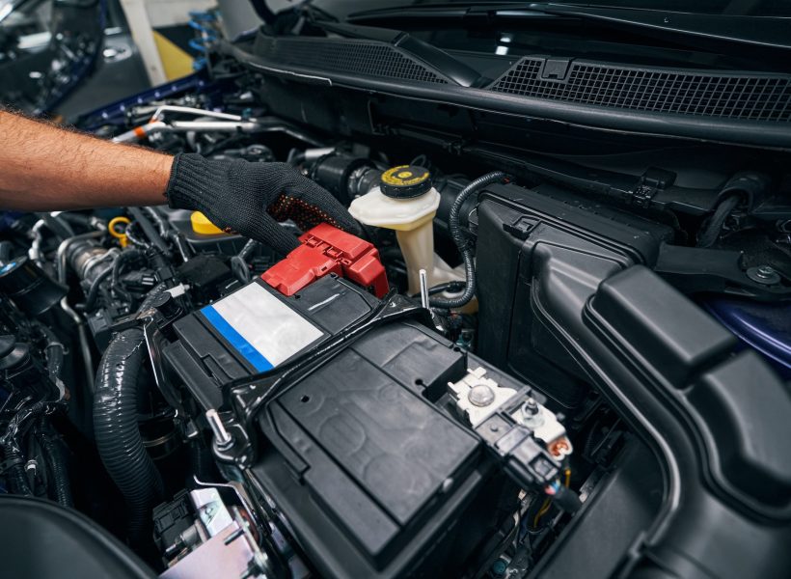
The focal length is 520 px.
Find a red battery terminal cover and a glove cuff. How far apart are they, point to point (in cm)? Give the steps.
Red battery terminal cover: at (328, 261), depth: about 43.9 cm
Glove cuff: at (194, 181), depth: about 53.1 cm
Gap in the image plane: about 17.3 cm
Depth gap = 53.1 - 43.9 = 9.2 cm
Straight-line distance = sqrt(gap in the image plane^2 + depth gap^2) = sqrt(17.3^2 + 9.2^2) = 19.6 cm
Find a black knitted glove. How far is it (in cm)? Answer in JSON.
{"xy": [254, 199], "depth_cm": 53.0}
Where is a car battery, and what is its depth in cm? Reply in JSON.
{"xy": [259, 332], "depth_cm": 38.5}
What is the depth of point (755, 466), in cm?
25.3
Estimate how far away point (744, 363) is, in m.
0.28
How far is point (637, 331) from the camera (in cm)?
30.0
